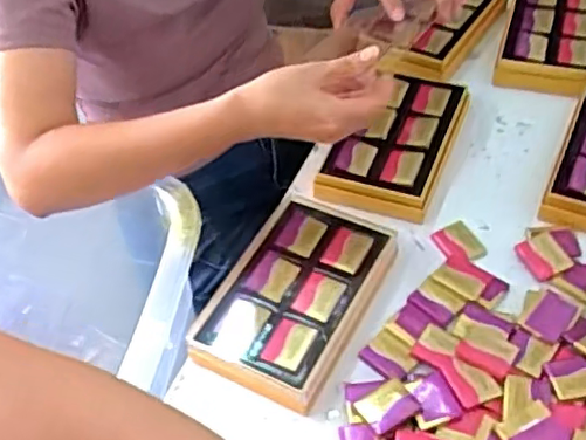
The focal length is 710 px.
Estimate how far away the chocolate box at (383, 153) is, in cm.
67.6
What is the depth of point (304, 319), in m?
0.561
